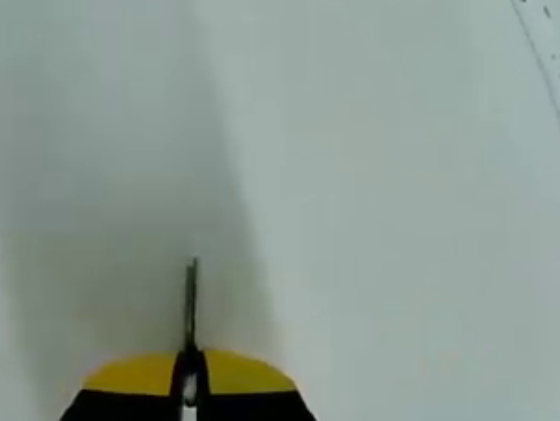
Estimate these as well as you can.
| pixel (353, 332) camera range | 5.6 in |
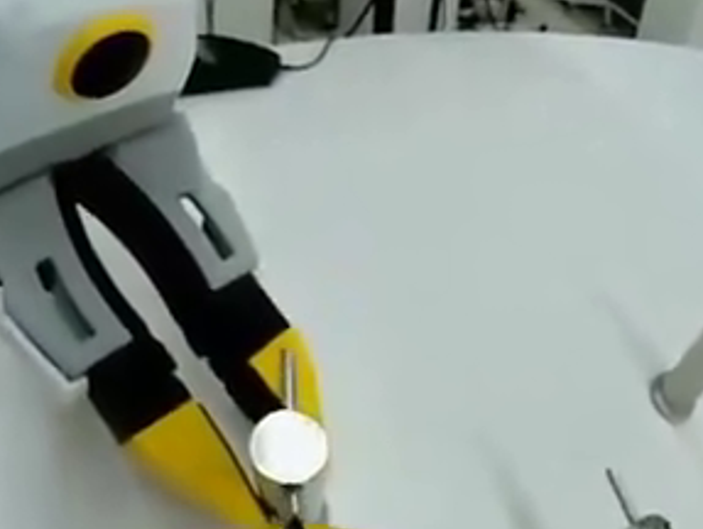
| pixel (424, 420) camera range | 7.8 in |
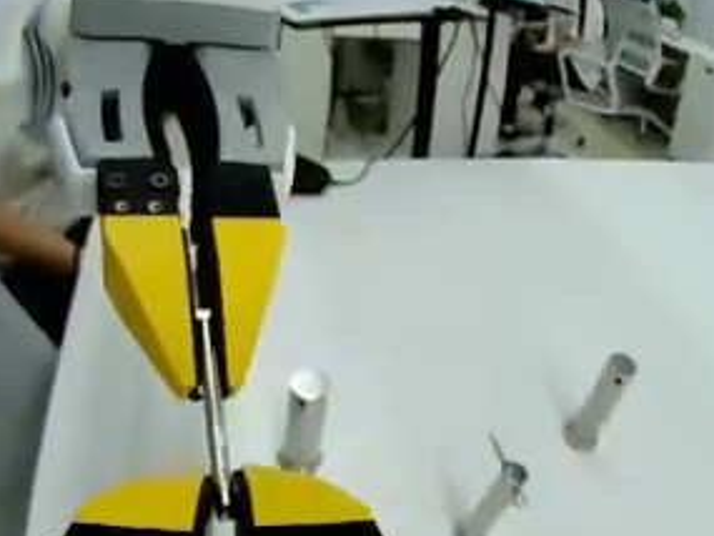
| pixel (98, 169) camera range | 5.2 in |
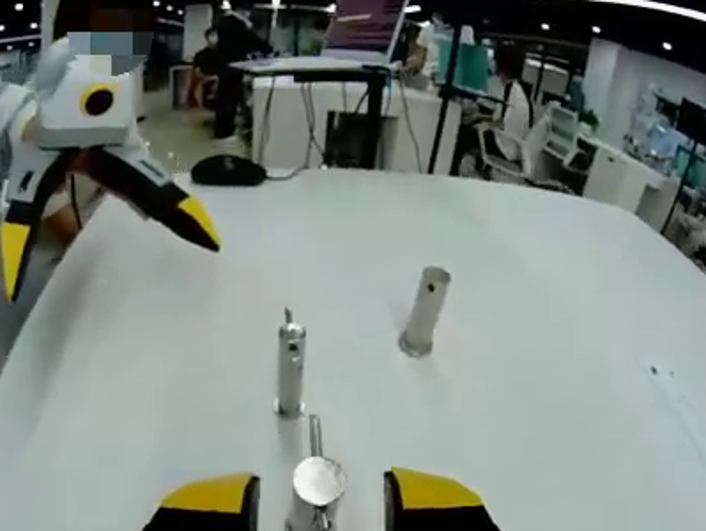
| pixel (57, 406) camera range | 6.9 in |
